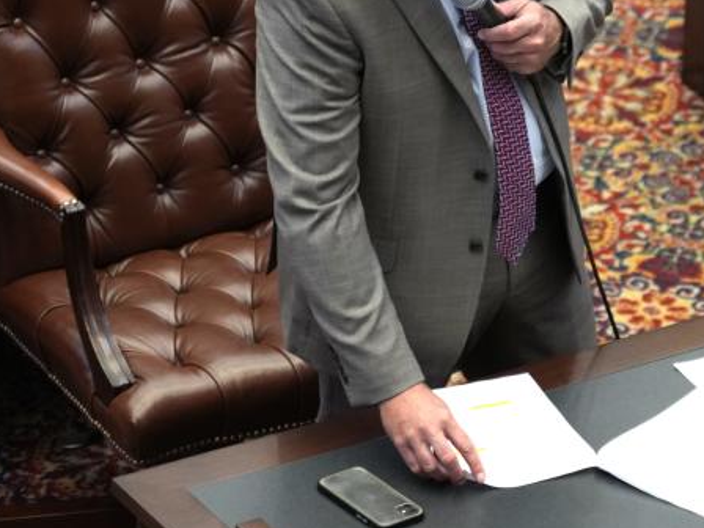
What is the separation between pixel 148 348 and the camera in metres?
9.42

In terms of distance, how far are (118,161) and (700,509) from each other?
2.70m

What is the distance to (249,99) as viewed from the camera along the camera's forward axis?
1002 cm

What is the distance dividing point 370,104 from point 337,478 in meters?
0.56

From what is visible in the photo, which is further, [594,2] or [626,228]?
[626,228]

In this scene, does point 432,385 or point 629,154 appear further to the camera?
point 629,154

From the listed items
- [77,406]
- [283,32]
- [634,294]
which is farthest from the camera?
[634,294]

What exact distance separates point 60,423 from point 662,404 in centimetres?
303

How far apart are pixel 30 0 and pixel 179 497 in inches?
90.0

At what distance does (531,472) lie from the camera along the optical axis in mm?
7461

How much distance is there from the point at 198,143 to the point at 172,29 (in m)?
0.23

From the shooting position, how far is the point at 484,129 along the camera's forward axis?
7.71 metres

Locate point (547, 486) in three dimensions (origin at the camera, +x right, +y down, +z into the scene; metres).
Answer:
(0.28, 0.31, 7.43)

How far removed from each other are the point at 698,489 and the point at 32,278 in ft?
8.60

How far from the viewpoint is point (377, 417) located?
25.4ft

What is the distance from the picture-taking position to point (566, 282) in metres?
8.34

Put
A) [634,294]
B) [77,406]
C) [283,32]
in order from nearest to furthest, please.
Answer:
[283,32] < [77,406] < [634,294]

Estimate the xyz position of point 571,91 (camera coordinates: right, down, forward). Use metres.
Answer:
(0.54, -0.42, 12.85)

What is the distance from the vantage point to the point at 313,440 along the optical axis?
766 centimetres

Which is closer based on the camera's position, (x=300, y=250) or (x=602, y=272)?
(x=300, y=250)

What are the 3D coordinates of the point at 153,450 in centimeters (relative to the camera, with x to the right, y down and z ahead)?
(-34, 32, 909)

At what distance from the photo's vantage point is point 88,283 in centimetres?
935

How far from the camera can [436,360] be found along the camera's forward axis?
8.13 metres
